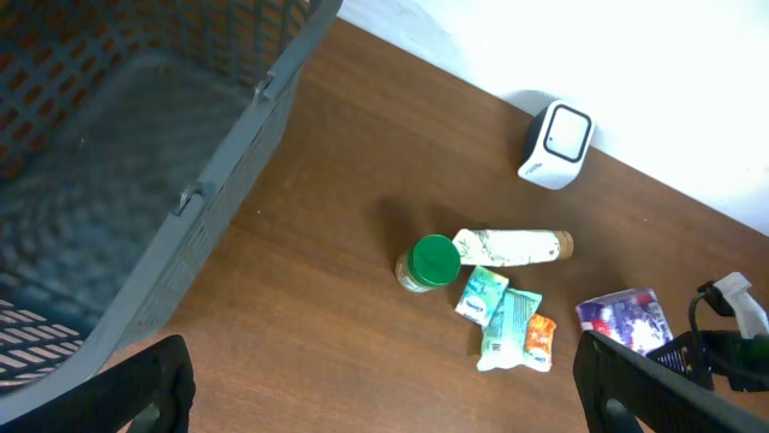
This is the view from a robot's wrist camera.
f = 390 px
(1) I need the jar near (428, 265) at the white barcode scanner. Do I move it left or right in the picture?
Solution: Right
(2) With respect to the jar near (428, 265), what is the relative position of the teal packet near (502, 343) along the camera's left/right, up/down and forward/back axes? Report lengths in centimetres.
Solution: Right 10.7 cm, down 11.2 cm, forward 3.5 cm
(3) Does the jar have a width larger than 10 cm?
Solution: No
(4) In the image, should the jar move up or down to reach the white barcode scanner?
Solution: Up
